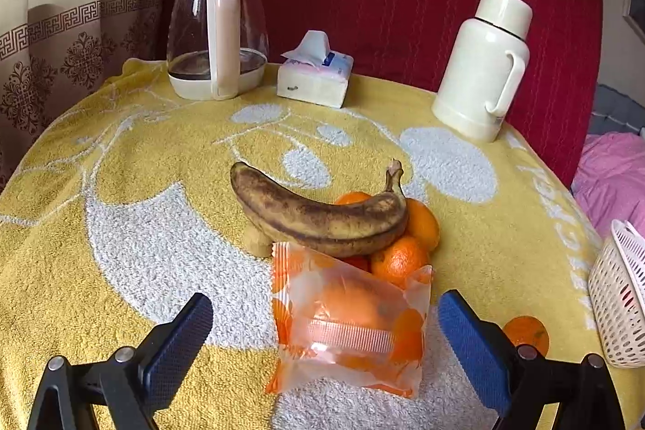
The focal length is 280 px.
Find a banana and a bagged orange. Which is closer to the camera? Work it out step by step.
Banana: pixel (359, 228), depth ≈ 14.7 cm
Bagged orange: pixel (347, 326), depth ≈ 11.2 cm
Compare the depths: 11.2 < 14.7
Closer: bagged orange
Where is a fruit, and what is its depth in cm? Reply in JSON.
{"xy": [423, 226], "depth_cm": 18.3}
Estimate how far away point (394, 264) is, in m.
0.16
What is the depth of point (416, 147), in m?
0.32
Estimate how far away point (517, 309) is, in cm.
17.7
